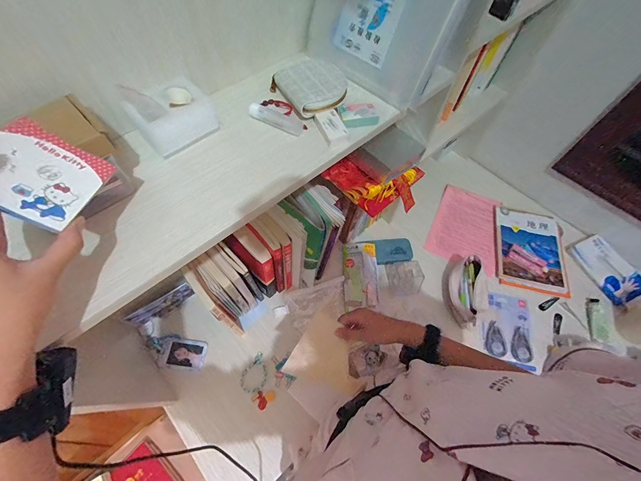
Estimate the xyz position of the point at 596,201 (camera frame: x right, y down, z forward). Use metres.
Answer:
(0.765, -0.108, 0.807)

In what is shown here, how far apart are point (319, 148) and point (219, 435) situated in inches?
25.38

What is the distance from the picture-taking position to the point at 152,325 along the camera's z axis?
75.6 cm

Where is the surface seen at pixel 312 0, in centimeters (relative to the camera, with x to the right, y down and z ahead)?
(-1.2, -37.7, 45.7)

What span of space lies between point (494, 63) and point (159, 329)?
1072mm

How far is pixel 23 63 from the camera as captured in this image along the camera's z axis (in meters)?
0.305

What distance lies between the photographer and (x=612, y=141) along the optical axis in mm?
674

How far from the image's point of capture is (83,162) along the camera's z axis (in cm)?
27.8

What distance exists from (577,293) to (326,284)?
26.72 inches

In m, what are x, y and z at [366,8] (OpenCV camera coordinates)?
(0.065, -0.329, 0.413)

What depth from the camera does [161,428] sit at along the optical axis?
0.856 m

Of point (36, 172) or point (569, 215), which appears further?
point (569, 215)

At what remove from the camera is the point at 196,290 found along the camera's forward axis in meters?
0.540

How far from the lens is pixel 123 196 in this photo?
0.355 meters

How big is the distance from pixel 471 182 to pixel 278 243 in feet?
2.728

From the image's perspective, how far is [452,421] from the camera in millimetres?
242

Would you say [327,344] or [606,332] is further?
[606,332]

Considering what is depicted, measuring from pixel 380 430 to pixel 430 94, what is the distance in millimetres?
524

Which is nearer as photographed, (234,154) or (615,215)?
(234,154)

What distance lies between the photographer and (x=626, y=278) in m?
0.805

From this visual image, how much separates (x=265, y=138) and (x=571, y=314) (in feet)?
2.922

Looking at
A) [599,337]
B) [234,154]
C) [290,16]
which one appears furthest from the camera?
[599,337]

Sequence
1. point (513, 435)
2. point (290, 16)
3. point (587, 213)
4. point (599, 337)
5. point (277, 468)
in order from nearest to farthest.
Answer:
point (513, 435) < point (290, 16) < point (277, 468) < point (599, 337) < point (587, 213)
